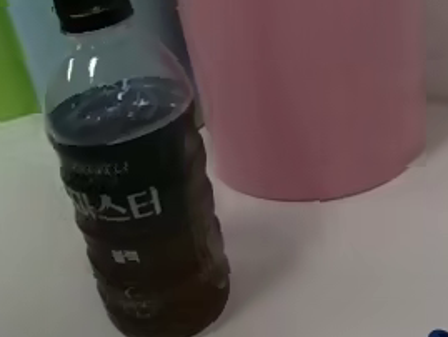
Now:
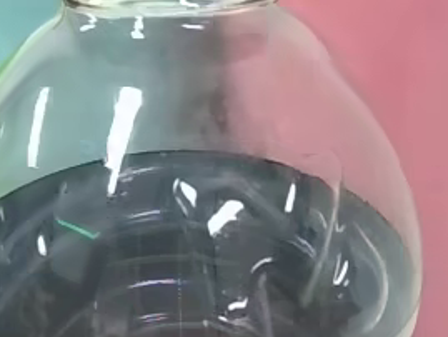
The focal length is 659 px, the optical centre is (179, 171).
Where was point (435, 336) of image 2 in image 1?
[314, 127]
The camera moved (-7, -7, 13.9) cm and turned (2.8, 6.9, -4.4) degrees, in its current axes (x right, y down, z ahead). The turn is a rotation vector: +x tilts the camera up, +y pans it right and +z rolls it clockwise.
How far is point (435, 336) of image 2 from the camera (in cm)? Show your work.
In image 1: (314, 127)
Lens distortion: small
With the camera's turn undone = (314, 127) rotated by (-2.8, -6.9, 4.4) degrees = (234, 167)
Disparity in x = 234 - 435 = -201 px
Pixels from centre = 234 - 179 = 55 px
Depth = (focal length * move right - pixels from centre * move ahead) / disparity = (659 * (-7) - 55 * 13.9) / (-201) = (-4613 - 764.5) / (-201) = -5377.5 / (-201) = 26.8 cm
